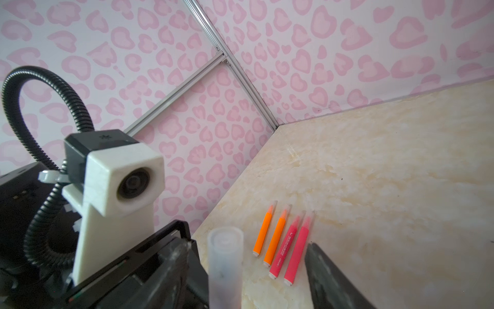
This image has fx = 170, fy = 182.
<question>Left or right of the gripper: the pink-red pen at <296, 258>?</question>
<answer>Confirmed: right.</answer>
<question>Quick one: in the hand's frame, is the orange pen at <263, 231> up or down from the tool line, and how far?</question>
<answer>In the gripper's frame, the vertical correction needed to align with the orange pen at <263, 231> is 24.2 centimeters down.</answer>
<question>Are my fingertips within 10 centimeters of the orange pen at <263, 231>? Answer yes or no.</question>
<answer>No.</answer>
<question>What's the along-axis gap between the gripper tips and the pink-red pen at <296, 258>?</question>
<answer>13.6 centimeters from the fingertips.</answer>
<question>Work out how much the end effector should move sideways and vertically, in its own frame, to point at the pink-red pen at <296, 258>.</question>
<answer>The gripper should go 9.3 centimeters to the right and 20.5 centimeters down.</answer>
